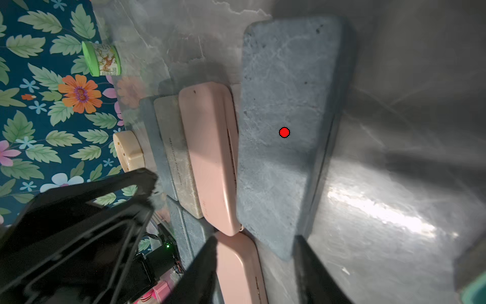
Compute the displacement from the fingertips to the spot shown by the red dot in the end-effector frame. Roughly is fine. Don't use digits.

Right twenty-two millimetres, up forty-eight millimetres, forward forty millimetres

